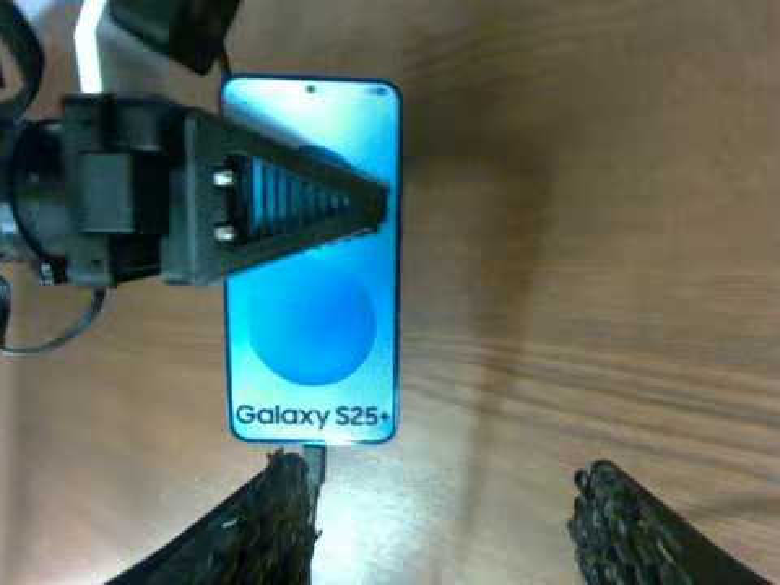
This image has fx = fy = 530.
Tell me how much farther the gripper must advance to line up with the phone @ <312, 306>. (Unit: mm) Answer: Close to 104 mm.
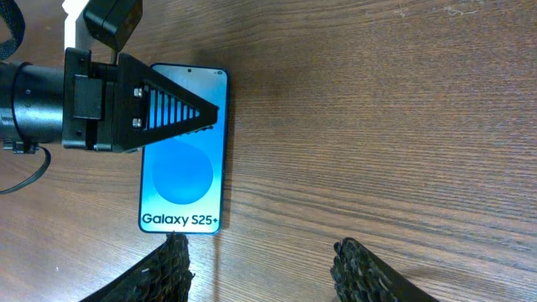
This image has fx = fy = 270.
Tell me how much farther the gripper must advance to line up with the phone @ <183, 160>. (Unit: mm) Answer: Close to 160 mm.
